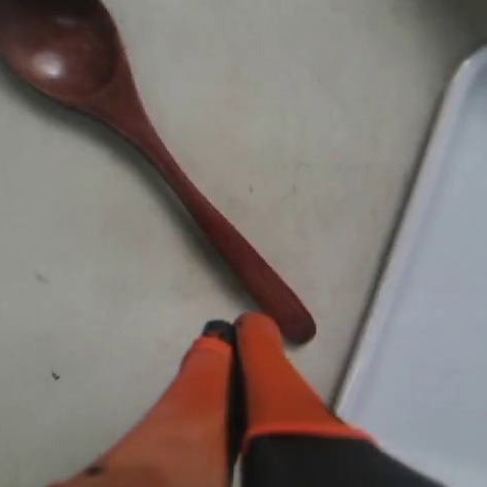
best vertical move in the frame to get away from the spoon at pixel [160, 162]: down
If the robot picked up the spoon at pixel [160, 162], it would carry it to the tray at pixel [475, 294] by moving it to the right in the frame.
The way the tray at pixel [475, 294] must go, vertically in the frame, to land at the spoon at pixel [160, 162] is up.
